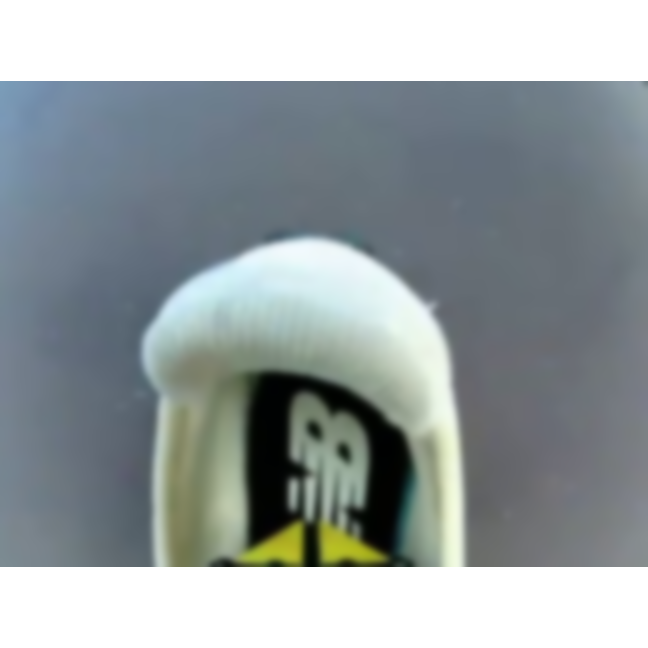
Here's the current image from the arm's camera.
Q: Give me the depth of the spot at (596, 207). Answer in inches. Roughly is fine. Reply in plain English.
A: Depth: 7 inches.
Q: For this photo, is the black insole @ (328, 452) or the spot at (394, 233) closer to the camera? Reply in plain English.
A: The black insole @ (328, 452).
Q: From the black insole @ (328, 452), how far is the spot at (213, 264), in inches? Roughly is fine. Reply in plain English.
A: roughly 4 inches
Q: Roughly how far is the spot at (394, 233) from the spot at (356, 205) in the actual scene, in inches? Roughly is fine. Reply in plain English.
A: ~1 inch
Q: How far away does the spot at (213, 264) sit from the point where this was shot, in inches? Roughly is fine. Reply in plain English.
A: The camera is 6 inches from the spot at (213, 264).
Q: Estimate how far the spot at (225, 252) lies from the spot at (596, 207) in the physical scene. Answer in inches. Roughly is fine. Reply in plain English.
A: ~9 inches
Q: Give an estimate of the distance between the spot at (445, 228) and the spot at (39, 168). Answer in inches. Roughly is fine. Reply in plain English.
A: That's roughly 10 inches.
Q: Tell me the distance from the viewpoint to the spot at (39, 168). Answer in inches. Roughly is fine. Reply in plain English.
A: Roughly 7 inches from the viewpoint.
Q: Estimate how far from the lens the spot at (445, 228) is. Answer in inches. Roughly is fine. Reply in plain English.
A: Roughly 7 inches from the viewpoint.
